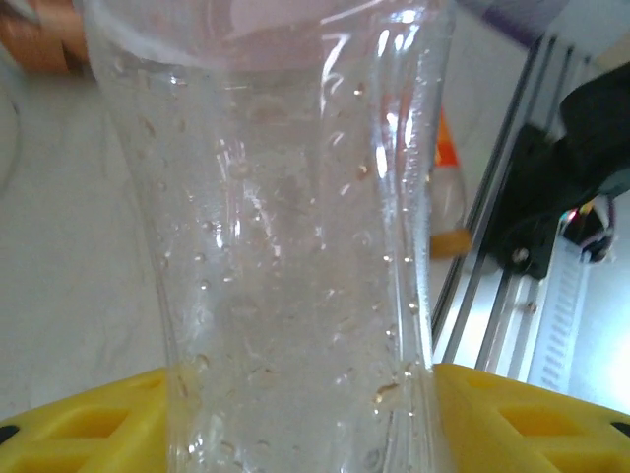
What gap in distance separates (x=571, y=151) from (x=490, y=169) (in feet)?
0.33

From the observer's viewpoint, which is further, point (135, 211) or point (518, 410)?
point (135, 211)

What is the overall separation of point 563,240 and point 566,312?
83 millimetres

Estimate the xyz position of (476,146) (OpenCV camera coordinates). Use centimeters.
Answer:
(19.1, -10.4, 43.7)

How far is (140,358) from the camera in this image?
0.27 metres

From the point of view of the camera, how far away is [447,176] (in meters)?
0.34

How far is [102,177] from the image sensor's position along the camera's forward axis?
312mm

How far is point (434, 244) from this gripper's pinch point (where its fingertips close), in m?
0.27

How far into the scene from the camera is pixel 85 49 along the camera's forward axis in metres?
0.31

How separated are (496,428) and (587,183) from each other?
1.156ft

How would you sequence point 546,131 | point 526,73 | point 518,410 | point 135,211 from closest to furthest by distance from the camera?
point 518,410, point 135,211, point 546,131, point 526,73

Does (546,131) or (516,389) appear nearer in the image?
(516,389)

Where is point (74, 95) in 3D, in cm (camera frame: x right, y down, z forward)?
(-20.5, -12.4, 33.3)

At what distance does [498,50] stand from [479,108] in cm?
12.6

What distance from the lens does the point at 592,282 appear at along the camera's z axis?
15.93 inches

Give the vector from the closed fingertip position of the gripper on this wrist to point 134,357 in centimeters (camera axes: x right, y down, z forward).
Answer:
(-12.3, 4.8, 17.5)

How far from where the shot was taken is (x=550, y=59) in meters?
0.54

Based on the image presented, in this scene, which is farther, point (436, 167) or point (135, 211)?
point (436, 167)

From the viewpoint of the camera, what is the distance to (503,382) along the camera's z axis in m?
0.08

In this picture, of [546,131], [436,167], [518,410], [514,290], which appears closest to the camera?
[518,410]

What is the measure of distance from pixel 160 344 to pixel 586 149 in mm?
367

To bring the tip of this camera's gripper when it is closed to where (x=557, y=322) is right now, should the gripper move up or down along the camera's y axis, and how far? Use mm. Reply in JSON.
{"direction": "down", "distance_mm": 47}

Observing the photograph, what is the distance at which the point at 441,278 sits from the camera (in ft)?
1.17

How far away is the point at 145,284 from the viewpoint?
0.944 feet

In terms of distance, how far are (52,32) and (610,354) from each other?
1.866ft

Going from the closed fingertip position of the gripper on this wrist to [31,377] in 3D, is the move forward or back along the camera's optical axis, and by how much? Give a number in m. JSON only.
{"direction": "forward", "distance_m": 0.155}

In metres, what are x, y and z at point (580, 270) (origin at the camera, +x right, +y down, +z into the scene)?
(0.286, 0.034, 0.404)
